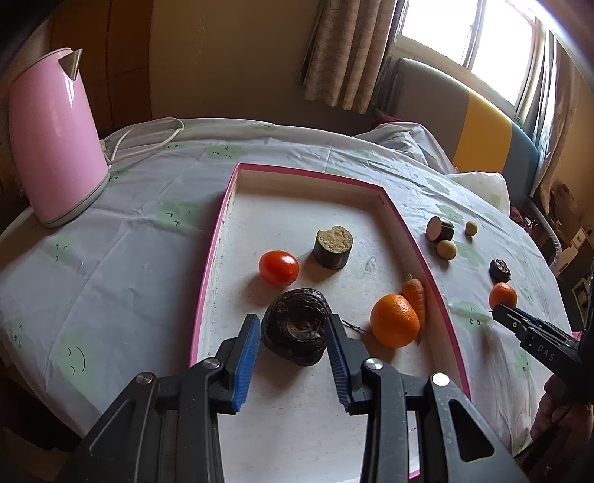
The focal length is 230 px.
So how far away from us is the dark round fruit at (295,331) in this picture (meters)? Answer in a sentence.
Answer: Looking through the camera, the dark round fruit at (295,331) is about 0.134 m away.
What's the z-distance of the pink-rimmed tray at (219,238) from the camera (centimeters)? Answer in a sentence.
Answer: Seen from the camera, the pink-rimmed tray at (219,238) lies at a depth of 18.0 cm.
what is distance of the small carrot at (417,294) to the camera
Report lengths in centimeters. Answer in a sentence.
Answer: Measured from the camera, the small carrot at (417,294) is 17.9 cm away.
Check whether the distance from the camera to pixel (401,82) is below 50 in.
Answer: Yes
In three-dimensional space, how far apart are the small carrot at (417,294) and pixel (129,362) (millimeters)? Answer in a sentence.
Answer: The segment joining the small carrot at (417,294) and pixel (129,362) has a length of 238 mm.
